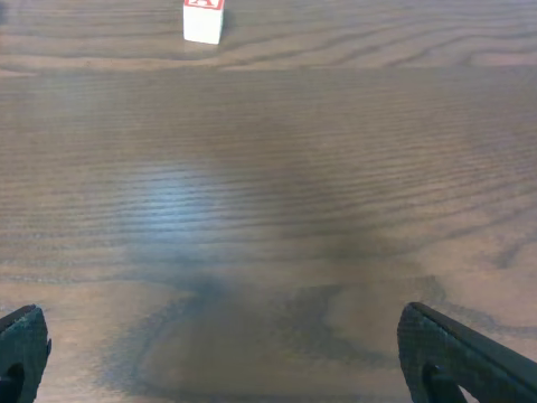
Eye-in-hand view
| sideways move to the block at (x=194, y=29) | Left by 2.1 cm. |
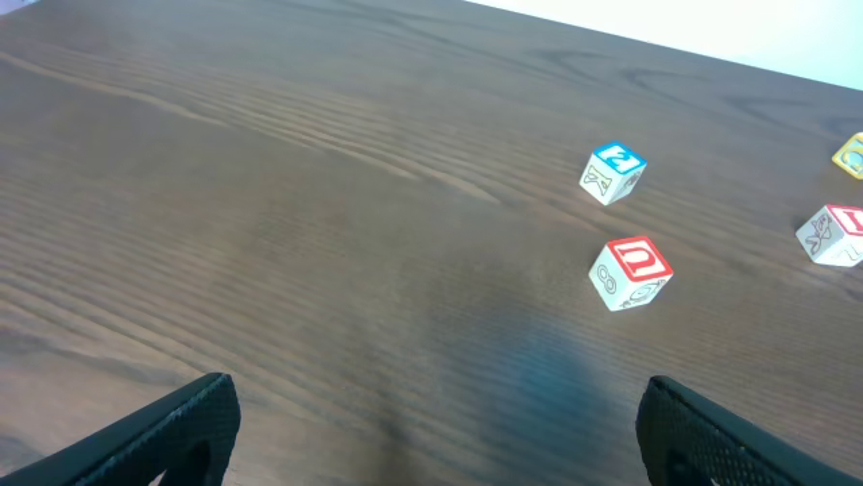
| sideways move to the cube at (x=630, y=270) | Right by 11.1 cm. |
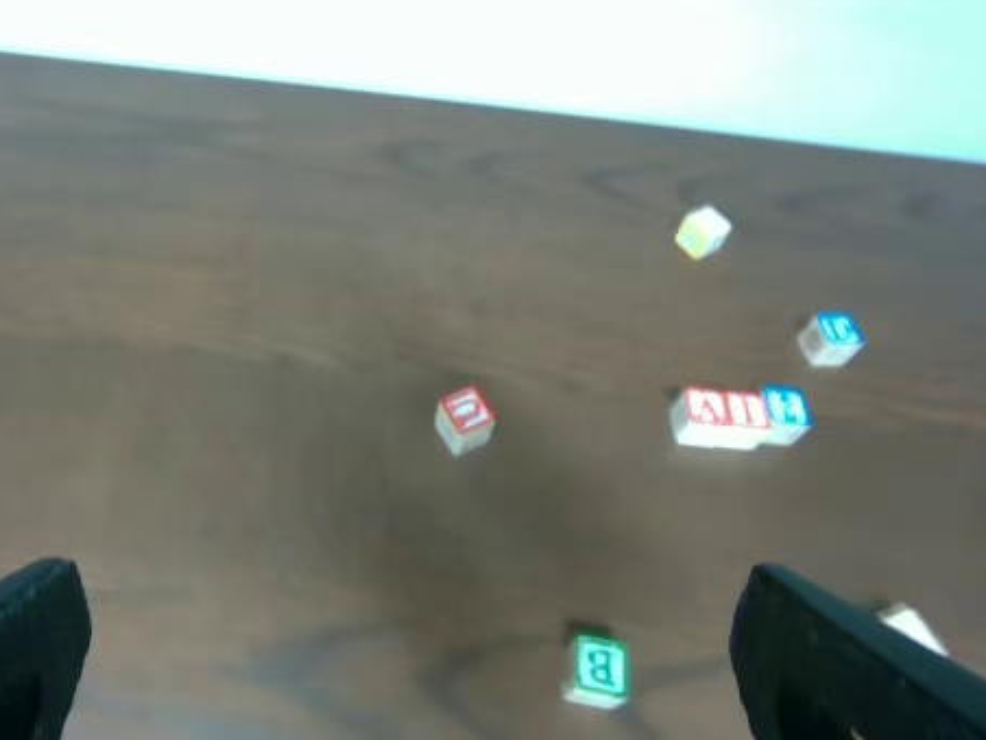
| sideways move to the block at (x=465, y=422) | Right by 4.2 cm. |
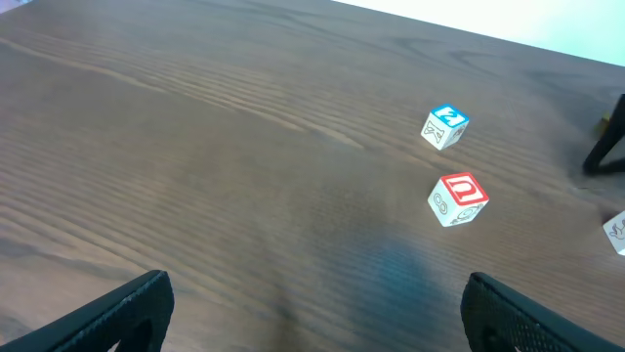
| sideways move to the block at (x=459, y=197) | Right by 11.3 cm. |
